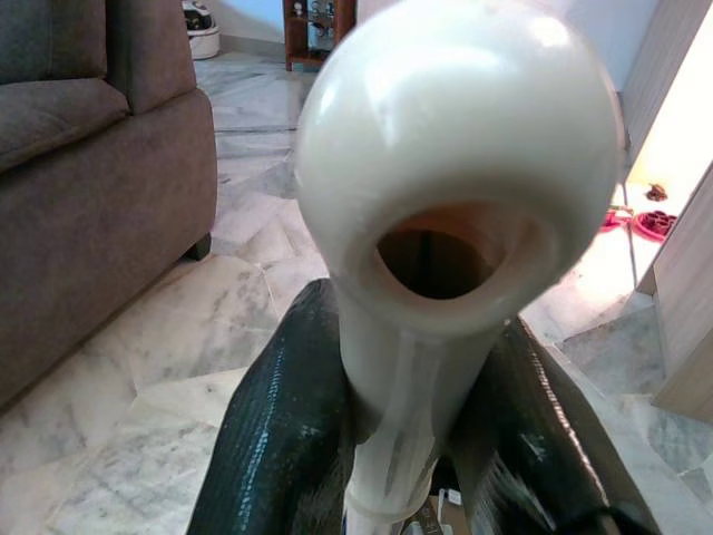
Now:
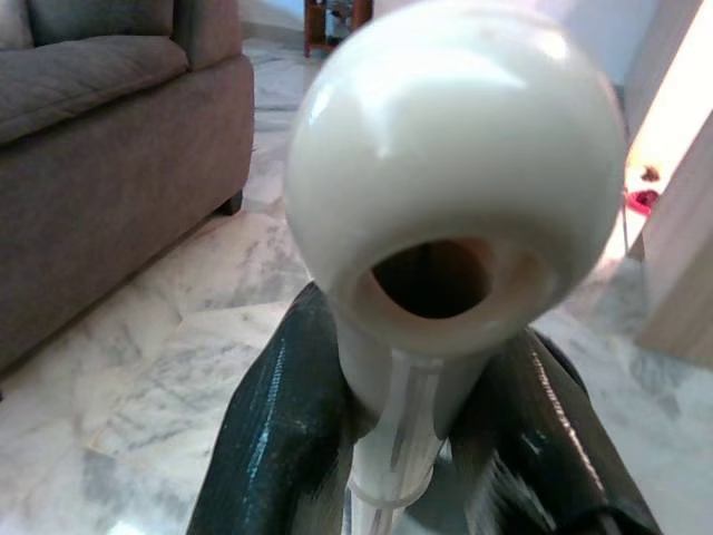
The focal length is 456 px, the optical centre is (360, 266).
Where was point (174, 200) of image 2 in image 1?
[121, 260]
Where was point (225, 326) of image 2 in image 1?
[185, 401]
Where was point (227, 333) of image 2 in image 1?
[187, 411]
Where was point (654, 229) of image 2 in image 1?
[669, 260]
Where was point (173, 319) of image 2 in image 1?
[126, 394]
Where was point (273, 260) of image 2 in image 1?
[244, 314]
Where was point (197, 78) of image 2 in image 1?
[140, 122]
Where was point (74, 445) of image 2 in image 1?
out of view
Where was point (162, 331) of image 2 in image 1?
[112, 411]
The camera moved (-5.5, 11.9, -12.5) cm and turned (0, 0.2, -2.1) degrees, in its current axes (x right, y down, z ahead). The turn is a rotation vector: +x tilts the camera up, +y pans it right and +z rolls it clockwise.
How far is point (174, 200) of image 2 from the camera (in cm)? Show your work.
In image 1: (121, 260)
Lens distortion: small
Corrected for the turn = (121, 260) rotated by (0, -0.2, 2.1) degrees = (119, 251)
Disparity in x = 119 − 174 = -55 px
Pixels from centre = 119 − 360 = -241 px
Depth = (focal length × move right − pixels from centre × move ahead) / disparity = (456 × (-5.5) − (-241) × (-12.5)) / (-55) = (-2508 − 3012.5) / (-55) = -5520.5 / (-55) = 100.4 cm
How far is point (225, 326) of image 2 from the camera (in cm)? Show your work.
In image 1: (185, 401)
Lens distortion: small
Corrected for the turn = (185, 401) rotated by (0, -0.2, 2.1) degrees = (178, 395)
Disparity in y = 395 − 326 = 69 px
Pixels from centre = 395 − 266 = 129 px
Depth = (focal length × move down − pixels from centre × move ahead) / disparity = (456 × 11.9 − 129 × (-12.5)) / 69 = (5426.4 − (-1612.5)) / 69 = 7038.9 / 69 = 102.0 cm
